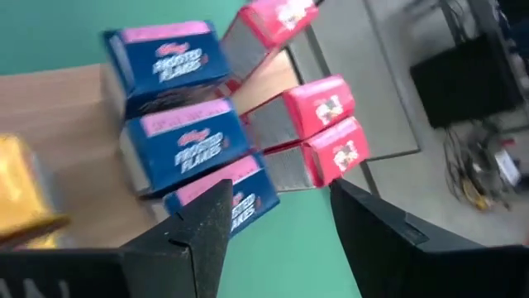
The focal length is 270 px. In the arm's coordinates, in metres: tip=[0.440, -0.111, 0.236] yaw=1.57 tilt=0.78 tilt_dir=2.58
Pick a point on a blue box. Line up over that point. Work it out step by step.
Blue box: at (168, 67)
Going straight down, the gripper lands at: (185, 210)
Offset right in the picture ≈ -0.045 m
Offset up in the picture ≈ 0.078 m
Picture right, in the arm's axes = (cos(yaw), sin(yaw)) = (cos(1.57), sin(1.57)) = (0.001, 1.000)
Picture up, in the arm's axes = (-sin(yaw), cos(yaw)) = (-1.000, 0.001)
Move = offset right × picture right + offset up × picture up = -0.045 × (0.001, 1.000) + 0.078 × (-1.000, 0.001) = (-0.078, -0.045) m
Goal = tip + move = (0.440, -0.111) + (-0.078, -0.045) = (0.362, -0.156) m
Distance to move = √((-0.078)² + (-0.045)²) = 0.090 m
Already lined up (within 0.02 m)? 0.090 ≥ 0.02, so no
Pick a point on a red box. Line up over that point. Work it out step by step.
Red box: at (306, 164)
Going straight down, the gripper lands at: (185, 210)
Offset right in the picture ≈ 0.067 m
Offset up in the picture ≈ 0.033 m
Picture right, in the arm's axes = (cos(yaw), sin(yaw)) = (cos(1.57), sin(1.57)) = (0.001, 1.000)
Picture up, in the arm's axes = (-sin(yaw), cos(yaw)) = (-1.000, 0.001)
Move = offset right × picture right + offset up × picture up = 0.067 × (0.001, 1.000) + 0.033 × (-1.000, 0.001) = (-0.033, 0.067) m
Goal = tip + move = (0.440, -0.111) + (-0.033, 0.067) = (0.407, -0.044) m
Distance to move = √((-0.033)² + 0.067²) = 0.075 m
Already lined up (within 0.02 m)? 0.075 ≥ 0.02, so no
